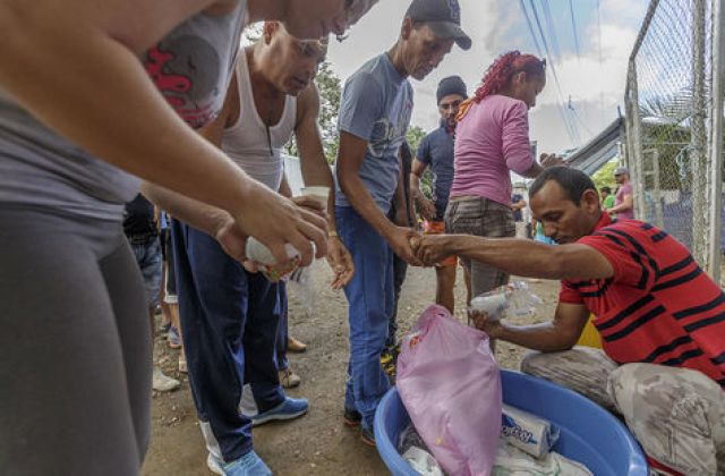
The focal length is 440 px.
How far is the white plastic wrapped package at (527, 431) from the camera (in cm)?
161.7
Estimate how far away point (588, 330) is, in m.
2.348
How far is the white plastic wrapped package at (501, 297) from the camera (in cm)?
190.5
